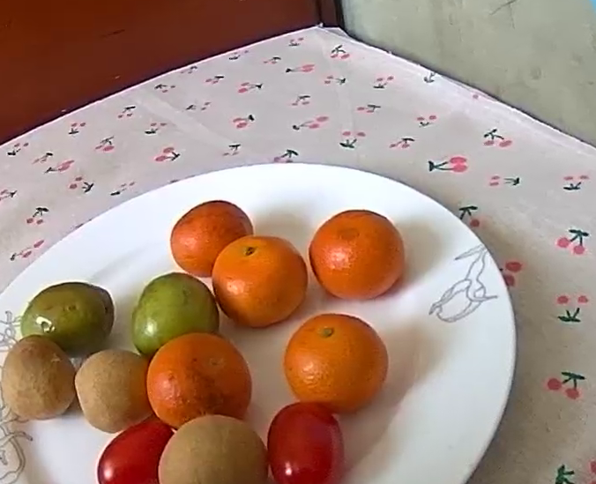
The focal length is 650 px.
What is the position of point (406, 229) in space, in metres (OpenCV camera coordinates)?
(0.040, -0.005, 0.244)

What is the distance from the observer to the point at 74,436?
20.5 cm

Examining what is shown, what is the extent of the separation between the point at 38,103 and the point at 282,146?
0.664 ft

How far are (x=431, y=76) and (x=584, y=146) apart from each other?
11.2 cm

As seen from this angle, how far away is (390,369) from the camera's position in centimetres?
19.8

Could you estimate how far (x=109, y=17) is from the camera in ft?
1.364

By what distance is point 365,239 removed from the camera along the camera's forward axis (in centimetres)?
21.5

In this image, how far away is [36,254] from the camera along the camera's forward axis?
29.7 centimetres

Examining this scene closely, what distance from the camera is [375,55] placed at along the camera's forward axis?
398 millimetres

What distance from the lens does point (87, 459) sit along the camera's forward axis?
0.644 feet

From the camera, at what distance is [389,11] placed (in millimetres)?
413

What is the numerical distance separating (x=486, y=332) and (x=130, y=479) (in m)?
0.114

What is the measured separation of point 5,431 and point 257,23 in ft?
1.126

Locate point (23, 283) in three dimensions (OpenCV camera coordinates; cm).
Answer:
(-11.9, 1.3, 26.6)

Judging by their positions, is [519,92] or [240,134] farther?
[240,134]

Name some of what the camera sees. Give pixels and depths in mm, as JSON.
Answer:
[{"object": "plate", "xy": [452, 411], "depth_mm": 174}]

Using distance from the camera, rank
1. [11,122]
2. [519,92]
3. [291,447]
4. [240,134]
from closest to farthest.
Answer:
1. [291,447]
2. [519,92]
3. [240,134]
4. [11,122]

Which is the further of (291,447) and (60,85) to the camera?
(60,85)
